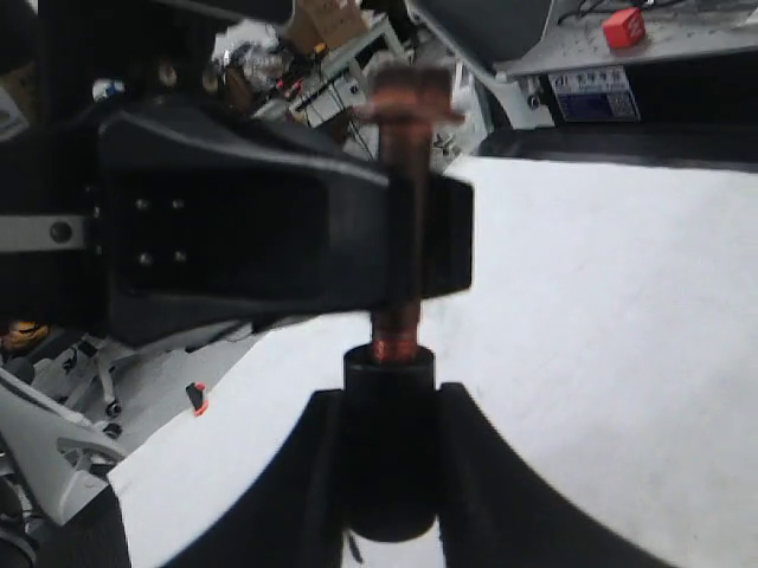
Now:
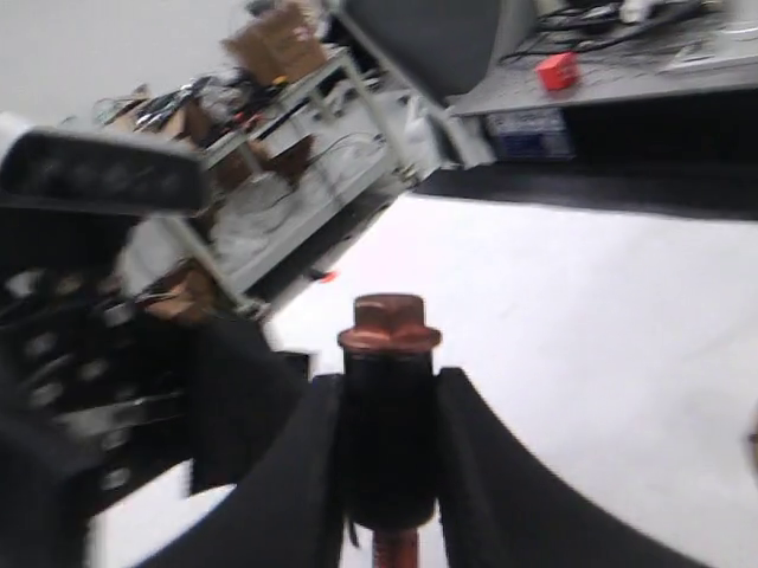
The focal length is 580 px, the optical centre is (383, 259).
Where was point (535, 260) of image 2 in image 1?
[601, 218]
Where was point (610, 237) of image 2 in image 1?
[680, 194]
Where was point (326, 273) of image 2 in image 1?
hidden
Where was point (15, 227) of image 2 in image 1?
moved
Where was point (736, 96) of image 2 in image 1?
out of view
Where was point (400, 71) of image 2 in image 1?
[449, 36]
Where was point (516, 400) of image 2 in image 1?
[585, 349]
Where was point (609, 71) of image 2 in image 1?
[680, 28]
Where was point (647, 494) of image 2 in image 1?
[724, 435]
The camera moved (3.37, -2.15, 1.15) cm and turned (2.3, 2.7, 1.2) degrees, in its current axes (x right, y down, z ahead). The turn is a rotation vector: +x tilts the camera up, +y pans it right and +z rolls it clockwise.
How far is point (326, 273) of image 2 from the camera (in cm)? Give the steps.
Match in image 1: hidden, so can't triangulate
Estimated depth ≈ 73.9 cm
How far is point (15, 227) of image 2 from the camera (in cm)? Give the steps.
Match in image 1: it moved, so can't triangulate
Estimated depth ≈ 20.0 cm
